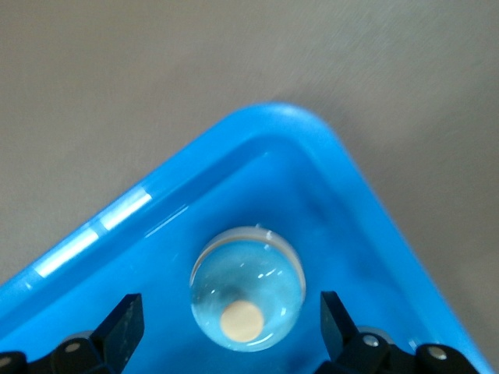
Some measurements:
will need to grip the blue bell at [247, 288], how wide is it approximately 5.9 centimeters
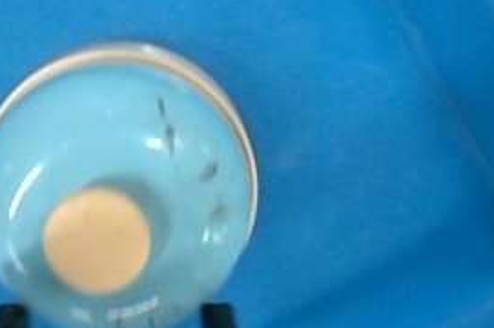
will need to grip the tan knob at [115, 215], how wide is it approximately 2.1 centimeters
